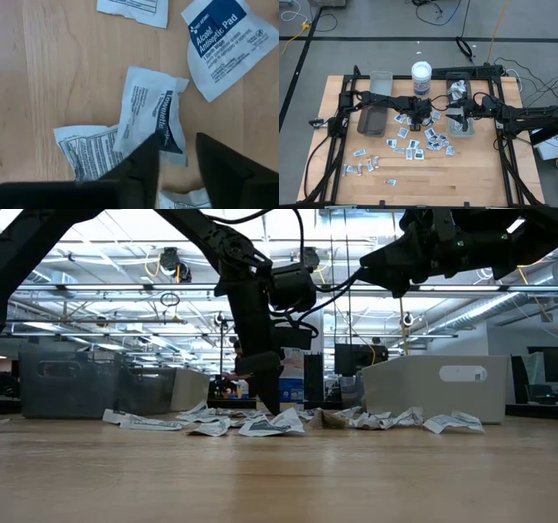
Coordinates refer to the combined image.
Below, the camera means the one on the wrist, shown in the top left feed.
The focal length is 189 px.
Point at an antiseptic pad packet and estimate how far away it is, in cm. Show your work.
Pixel: (226, 43)
Edges: (188, 64), (249, 10)
Span in the image = √((249 − 188)² + (64 − 10)²) = 81 px
Physical span ≈ 4.1 cm
Depth = focal length × physical span ÷ span in the image = 189 × 4.1 ÷ 81 = 9.6 cm
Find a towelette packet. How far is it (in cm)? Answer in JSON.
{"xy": [151, 113], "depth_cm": 11.2}
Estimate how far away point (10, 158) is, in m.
0.139
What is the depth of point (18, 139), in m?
0.136
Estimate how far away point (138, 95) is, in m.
0.113
